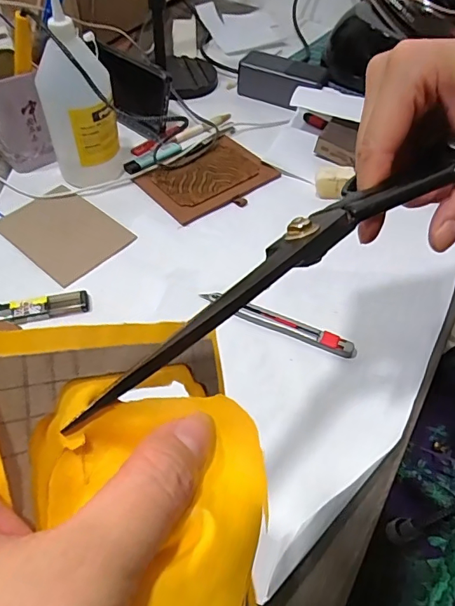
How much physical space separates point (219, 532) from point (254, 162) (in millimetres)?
529

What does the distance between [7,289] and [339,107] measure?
1.568ft

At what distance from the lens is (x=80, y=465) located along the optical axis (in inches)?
5.16

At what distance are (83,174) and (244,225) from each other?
21.1 cm

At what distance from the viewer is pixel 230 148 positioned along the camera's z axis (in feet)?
2.029

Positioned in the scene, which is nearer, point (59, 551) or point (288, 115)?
point (59, 551)

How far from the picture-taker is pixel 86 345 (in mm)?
137

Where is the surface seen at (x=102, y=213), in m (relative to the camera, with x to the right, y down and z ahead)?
(-0.143, -0.103, 0.527)

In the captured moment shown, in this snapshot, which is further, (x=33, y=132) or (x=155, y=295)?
(x=33, y=132)

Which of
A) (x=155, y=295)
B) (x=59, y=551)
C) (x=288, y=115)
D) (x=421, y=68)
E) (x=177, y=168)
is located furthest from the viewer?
(x=288, y=115)

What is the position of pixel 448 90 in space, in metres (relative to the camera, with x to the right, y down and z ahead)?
(0.101, -0.097, 0.208)

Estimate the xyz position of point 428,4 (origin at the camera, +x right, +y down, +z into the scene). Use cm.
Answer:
(29.7, -44.2, 67.3)

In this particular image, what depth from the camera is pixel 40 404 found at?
4.84 inches

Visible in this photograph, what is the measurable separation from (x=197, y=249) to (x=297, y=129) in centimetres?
28.7

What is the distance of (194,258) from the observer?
48.8 centimetres

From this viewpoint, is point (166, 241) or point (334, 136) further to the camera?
point (334, 136)

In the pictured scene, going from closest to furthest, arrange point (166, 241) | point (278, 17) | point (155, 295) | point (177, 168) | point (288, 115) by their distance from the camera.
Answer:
1. point (155, 295)
2. point (166, 241)
3. point (177, 168)
4. point (288, 115)
5. point (278, 17)

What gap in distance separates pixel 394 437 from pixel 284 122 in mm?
490

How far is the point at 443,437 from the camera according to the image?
404mm

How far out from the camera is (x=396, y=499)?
1.239 feet

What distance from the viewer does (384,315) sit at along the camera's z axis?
449 millimetres

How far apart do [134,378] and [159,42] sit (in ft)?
2.229

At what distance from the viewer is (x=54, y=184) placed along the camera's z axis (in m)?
0.566
